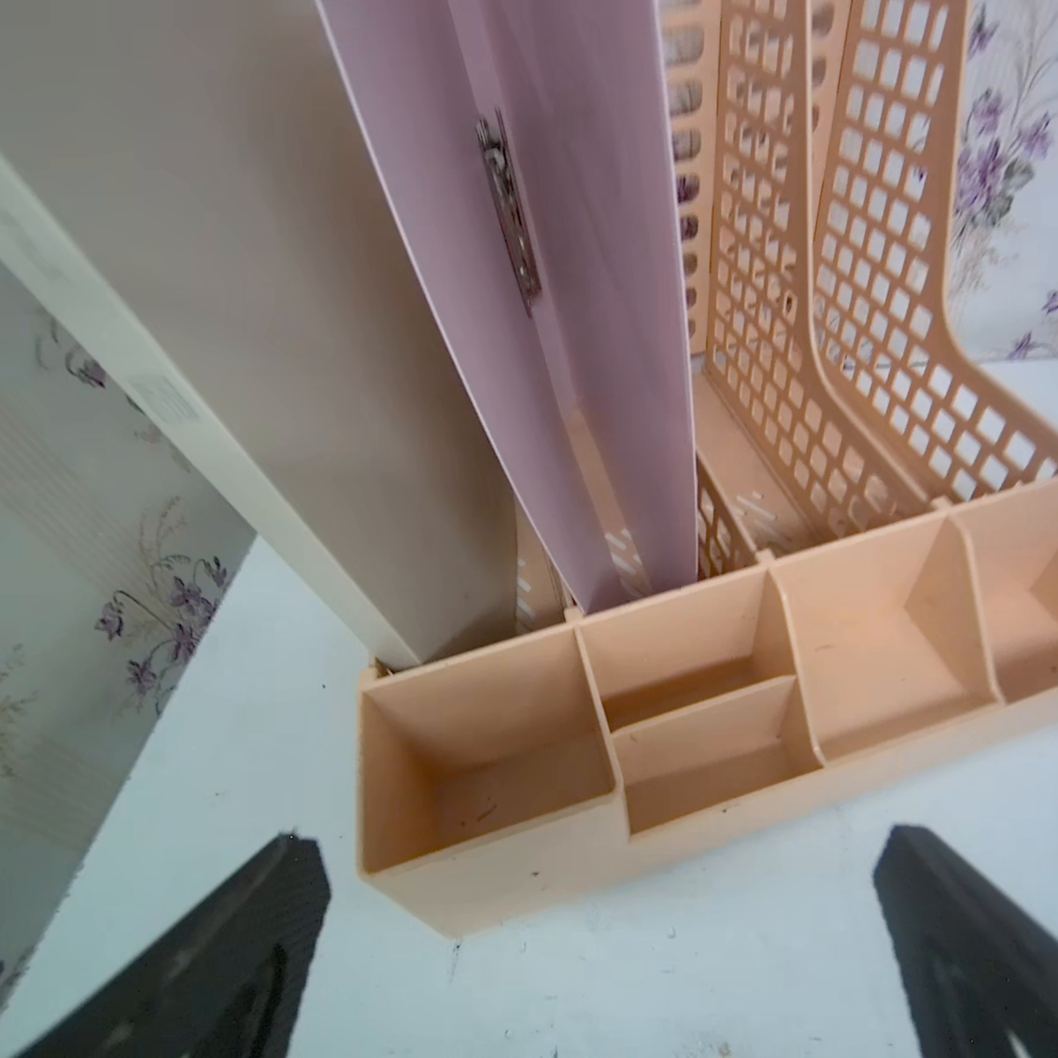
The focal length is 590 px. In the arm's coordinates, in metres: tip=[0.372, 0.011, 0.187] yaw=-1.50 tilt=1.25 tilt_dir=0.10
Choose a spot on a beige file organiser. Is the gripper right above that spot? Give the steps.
Beige file organiser: pixel (922, 604)
Spot straight below the gripper: (644, 1024)
Offset right in the picture ~ 0.136 m
Offset up in the picture ~ 0.135 m
Picture right, in the arm's axes = (cos(yaw), sin(yaw)) = (cos(-1.50), sin(-1.50)) = (0.071, -0.997)
Picture up, in the arm's axes = (-sin(yaw), cos(yaw)) = (0.997, 0.071)
Move = offset right * picture right + offset up * picture up = 0.136 * (0.071, -0.997) + 0.135 * (0.997, 0.071) = (0.144, -0.126) m
Goal = tip + move = (0.372, 0.011) + (0.144, -0.126) = (0.516, -0.115) m
Length of the move = sqrt(0.144**2 + (-0.126)**2) = 0.191 m
Lined up (within 0.02 m)? 0.191 >= 0.02, so no
